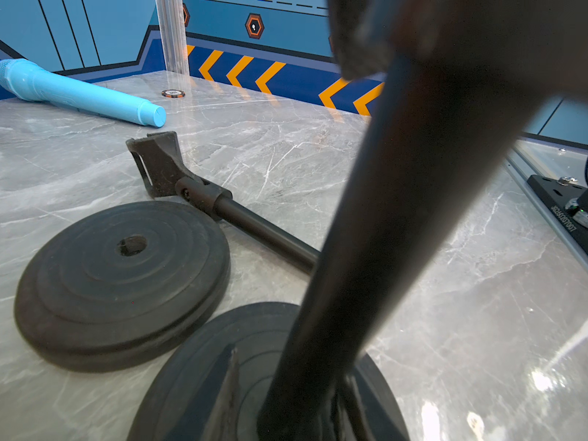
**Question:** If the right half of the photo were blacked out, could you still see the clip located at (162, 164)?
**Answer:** yes

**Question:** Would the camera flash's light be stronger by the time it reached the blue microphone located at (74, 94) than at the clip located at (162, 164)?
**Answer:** no

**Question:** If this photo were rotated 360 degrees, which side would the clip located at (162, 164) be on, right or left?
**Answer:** left

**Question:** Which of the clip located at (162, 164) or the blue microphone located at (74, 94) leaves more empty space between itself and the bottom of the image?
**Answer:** the blue microphone

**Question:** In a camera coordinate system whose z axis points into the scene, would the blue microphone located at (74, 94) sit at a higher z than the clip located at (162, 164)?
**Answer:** yes

